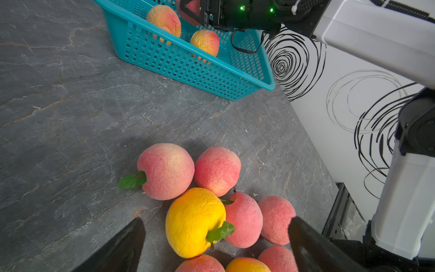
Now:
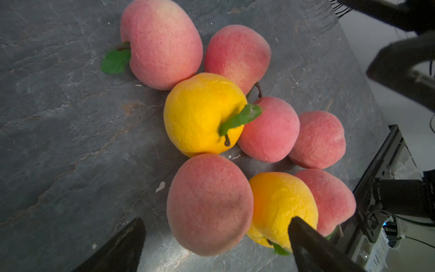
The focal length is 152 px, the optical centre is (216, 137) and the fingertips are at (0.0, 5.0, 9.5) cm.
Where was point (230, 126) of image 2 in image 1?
[214, 238]
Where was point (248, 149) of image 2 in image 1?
[227, 240]
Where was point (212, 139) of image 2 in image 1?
[201, 246]
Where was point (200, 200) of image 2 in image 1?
out of view
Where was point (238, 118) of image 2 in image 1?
[219, 233]
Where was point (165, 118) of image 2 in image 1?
[167, 230]
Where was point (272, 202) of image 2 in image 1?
out of view
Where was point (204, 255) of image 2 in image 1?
out of view
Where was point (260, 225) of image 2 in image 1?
out of view
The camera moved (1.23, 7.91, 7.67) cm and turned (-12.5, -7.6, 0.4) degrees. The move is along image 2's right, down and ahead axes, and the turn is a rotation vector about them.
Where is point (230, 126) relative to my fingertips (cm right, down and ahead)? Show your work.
In image 1: (214, 238)
Lens distortion: small, but non-square pixels can throw off triangulation
Depth ≈ 12.0 cm
Right of the camera = (x - centre x) × depth / focal length = (230 - 216) × 12.0 / 152 = 1.1 cm
Down from the camera = (y - centre y) × depth / focal length = (126 - 137) × 12.0 / 152 = -0.9 cm
Offset = (right, down, depth) - fingertips = (1.1, -0.9, 12.0) - (0.0, 5.0, 9.5) = (1.1, -5.9, 2.5) cm
If I closed now, would that point be between the fingertips? no
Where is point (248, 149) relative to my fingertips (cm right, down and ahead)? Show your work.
In image 1: (227, 240)
Lens distortion: small, but non-square pixels can throw off triangulation
Depth ≈ 17.2 cm
Right of the camera ≈ 3.6 cm
Down from the camera ≈ 1.2 cm
Offset = (right, down, depth) - fingertips = (3.6, 1.2, 17.2) - (0.0, 5.0, 9.5) = (3.6, -3.8, 7.7) cm
If I closed now, would that point be between the fingertips? no
